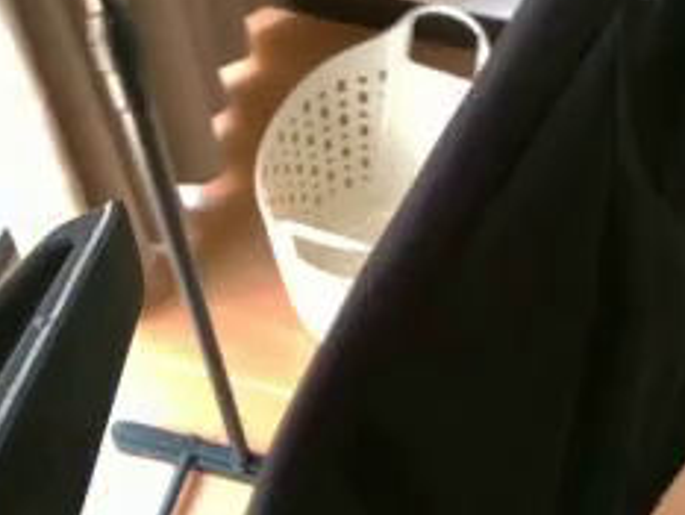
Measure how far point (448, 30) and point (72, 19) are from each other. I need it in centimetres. 69.4 centimetres
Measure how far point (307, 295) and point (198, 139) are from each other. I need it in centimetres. 33.8 centimetres
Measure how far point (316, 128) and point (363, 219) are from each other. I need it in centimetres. 20.8 centimetres
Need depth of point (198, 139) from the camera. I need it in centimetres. 151.3 centimetres
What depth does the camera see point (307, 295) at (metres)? 1.344 metres
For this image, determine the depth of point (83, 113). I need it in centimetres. 125.4 centimetres
